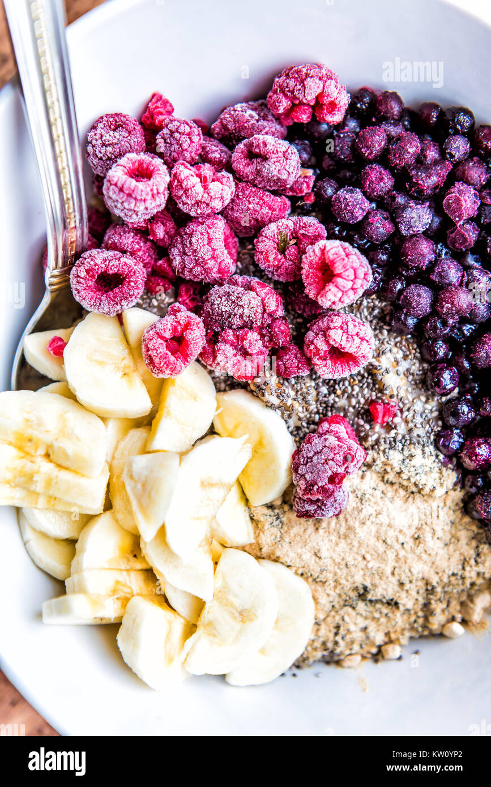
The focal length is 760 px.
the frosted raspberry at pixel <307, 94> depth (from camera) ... 0.200 m.
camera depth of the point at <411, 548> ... 0.213 m.
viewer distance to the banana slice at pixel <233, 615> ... 0.204 m.
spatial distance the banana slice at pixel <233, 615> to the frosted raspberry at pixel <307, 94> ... 0.140 m.
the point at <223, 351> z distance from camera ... 0.200 m.
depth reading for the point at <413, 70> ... 0.207 m.
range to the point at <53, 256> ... 0.203 m.
